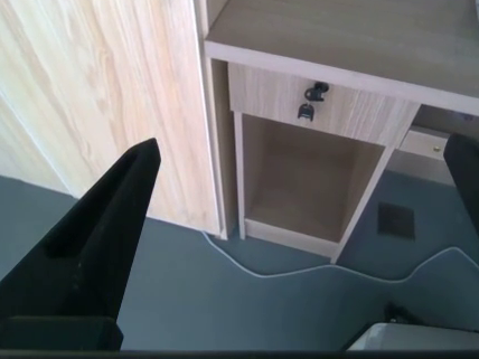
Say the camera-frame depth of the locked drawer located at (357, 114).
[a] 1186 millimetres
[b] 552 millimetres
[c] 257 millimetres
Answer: [b]
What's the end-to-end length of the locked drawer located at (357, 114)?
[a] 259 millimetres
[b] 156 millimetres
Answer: [a]
